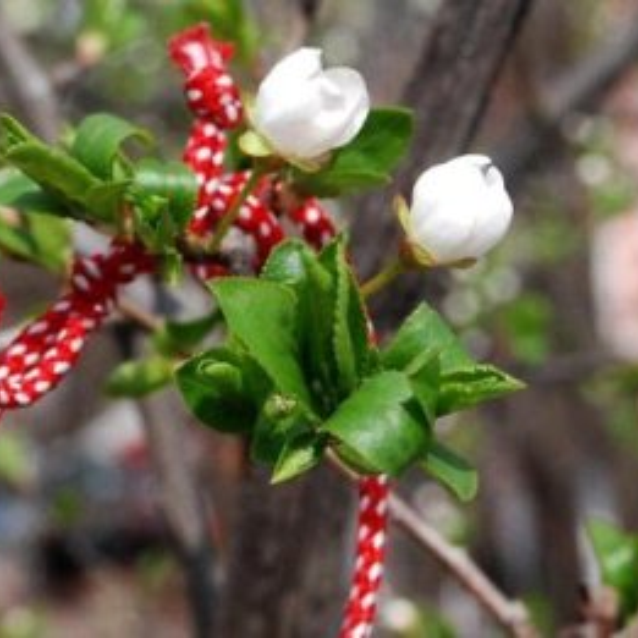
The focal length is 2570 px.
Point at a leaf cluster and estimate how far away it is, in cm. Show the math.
Location: (333, 375)
Endpoints: (206, 350), (514, 389)
Size in pixels = sqrt((514 - 206)**2 + (389 - 350)**2) = 310 px
True size ~ 3.0 cm
Depth = focal length * true size / size in pixels = 2570 * 3.0 / 310 = 24.9 cm
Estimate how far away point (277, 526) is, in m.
0.333
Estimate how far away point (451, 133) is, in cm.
32.1
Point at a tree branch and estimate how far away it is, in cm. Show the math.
Location: (453, 563)
Endpoints: (328, 453), (534, 636)
Size in pixels = sqrt((534 - 328)**2 + (636 - 453)**2) = 276 px
True size ~ 3.4 cm
Depth = focal length * true size / size in pixels = 2570 * 3.4 / 276 = 31.7 cm
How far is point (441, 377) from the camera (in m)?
0.250
